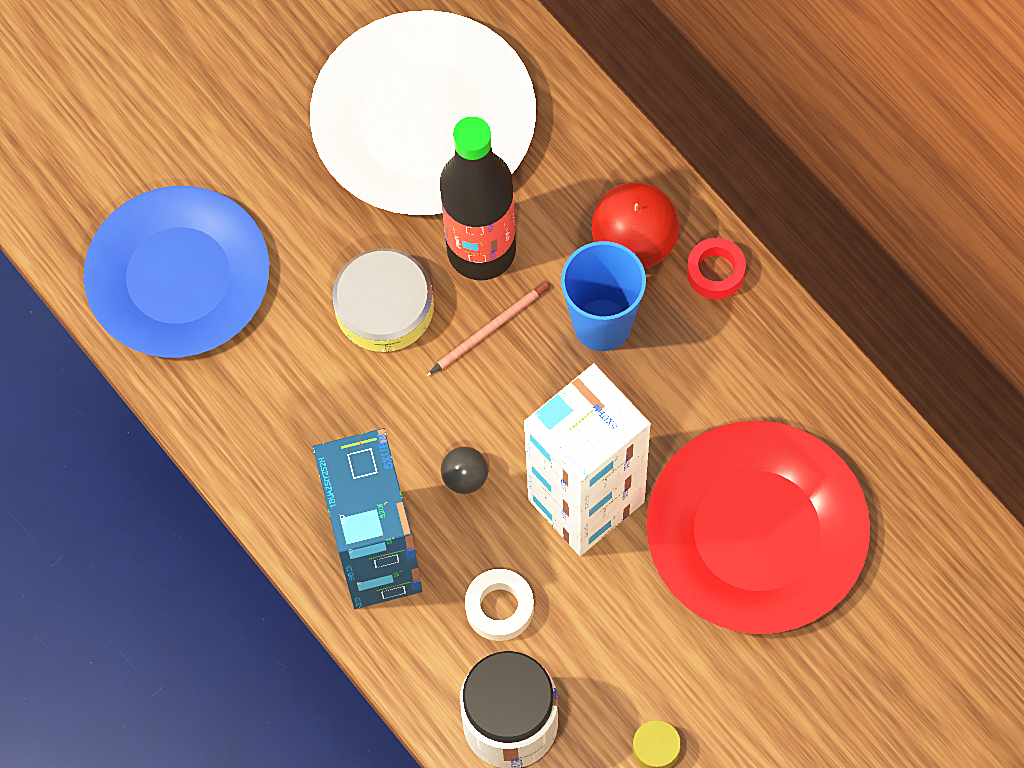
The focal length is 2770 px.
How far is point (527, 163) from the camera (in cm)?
243.2
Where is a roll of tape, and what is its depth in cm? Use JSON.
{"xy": [716, 250], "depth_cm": 238.7}
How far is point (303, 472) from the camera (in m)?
2.337
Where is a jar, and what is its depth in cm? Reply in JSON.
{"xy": [509, 710], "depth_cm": 216.2}
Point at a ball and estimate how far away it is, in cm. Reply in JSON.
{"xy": [464, 470], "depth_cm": 229.4}
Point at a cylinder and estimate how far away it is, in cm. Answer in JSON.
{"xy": [656, 745], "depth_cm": 222.7}
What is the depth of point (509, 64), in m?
2.445
